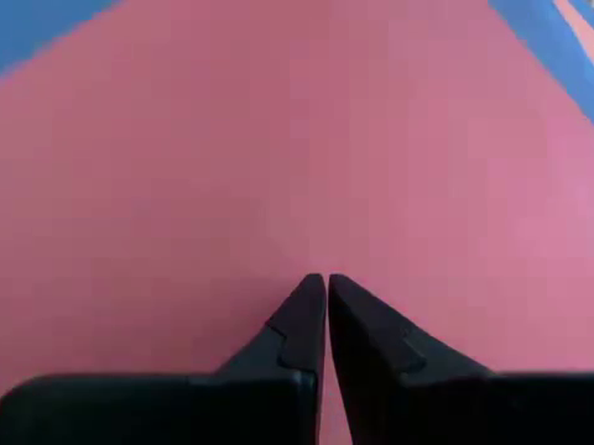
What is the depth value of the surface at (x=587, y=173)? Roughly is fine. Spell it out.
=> eighteen centimetres
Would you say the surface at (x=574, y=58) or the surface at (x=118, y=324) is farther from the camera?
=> the surface at (x=574, y=58)
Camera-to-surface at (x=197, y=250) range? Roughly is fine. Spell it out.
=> eleven centimetres
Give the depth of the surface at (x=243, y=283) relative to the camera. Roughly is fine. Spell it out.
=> eleven centimetres
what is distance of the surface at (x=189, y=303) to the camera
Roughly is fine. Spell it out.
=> ten centimetres
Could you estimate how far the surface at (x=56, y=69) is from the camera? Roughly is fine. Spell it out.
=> ten centimetres
